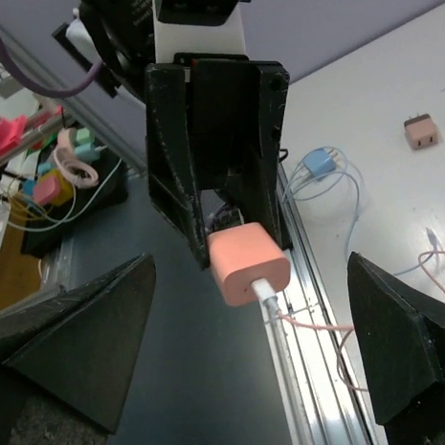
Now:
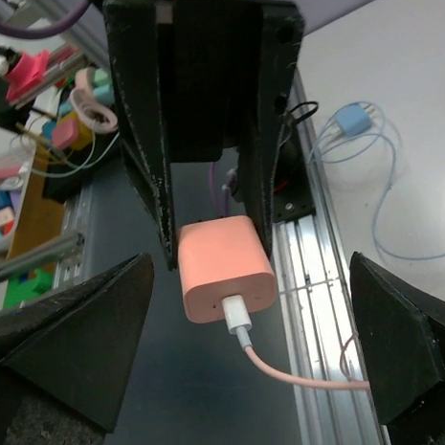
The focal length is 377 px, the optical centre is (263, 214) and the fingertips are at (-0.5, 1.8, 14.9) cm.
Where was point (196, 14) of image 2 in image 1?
[210, 75]
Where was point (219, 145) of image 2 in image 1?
[224, 174]
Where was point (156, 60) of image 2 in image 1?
[184, 109]
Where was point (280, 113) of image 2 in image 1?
[277, 141]
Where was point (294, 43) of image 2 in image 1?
[282, 90]
